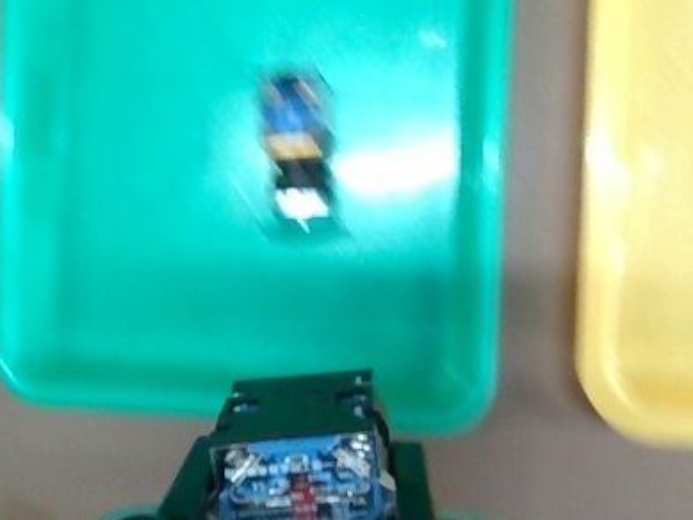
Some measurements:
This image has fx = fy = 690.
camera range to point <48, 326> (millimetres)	369
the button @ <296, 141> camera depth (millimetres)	315
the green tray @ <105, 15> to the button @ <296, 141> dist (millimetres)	135
